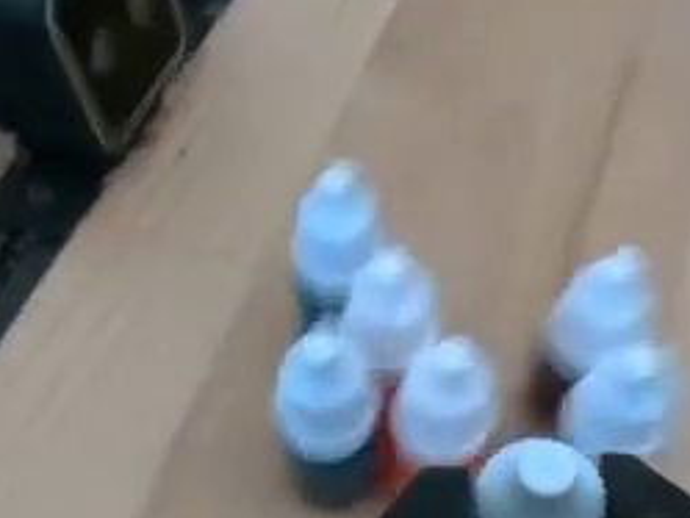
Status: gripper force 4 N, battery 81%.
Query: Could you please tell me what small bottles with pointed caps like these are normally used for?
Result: Dispensing liquid in drops
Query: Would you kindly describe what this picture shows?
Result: Several small bottles with white pointed caps stand on a wooden surface, with one cap between dark gripper fingers at the bottom edge and a dark object in the upper left corner.
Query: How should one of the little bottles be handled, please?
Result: Grip gently and keep it upright
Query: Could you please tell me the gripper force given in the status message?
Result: The gripper force is 4 N.
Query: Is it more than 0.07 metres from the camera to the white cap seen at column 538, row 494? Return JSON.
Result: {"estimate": true}
